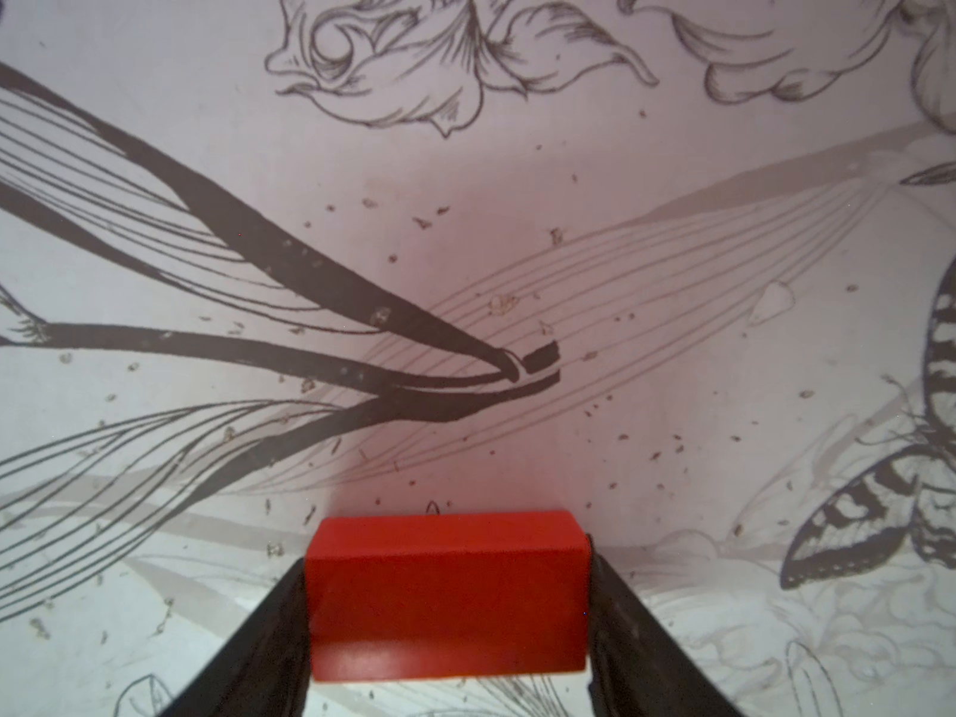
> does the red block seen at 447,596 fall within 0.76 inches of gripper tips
yes
